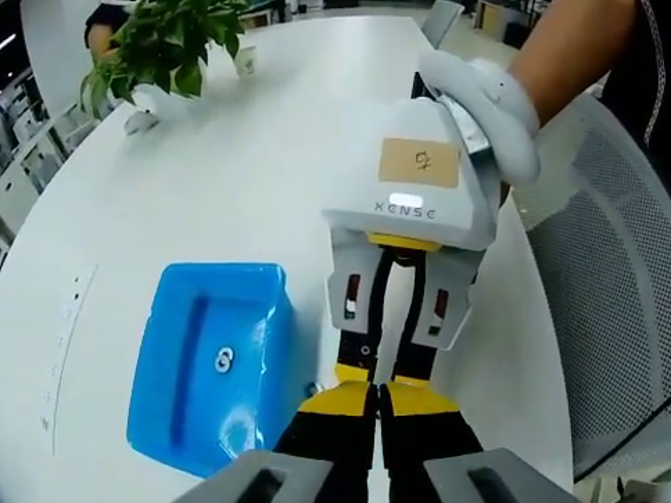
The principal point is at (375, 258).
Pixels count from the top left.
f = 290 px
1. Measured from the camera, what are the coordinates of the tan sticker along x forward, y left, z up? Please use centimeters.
[9.2, -1.6, 2.9]
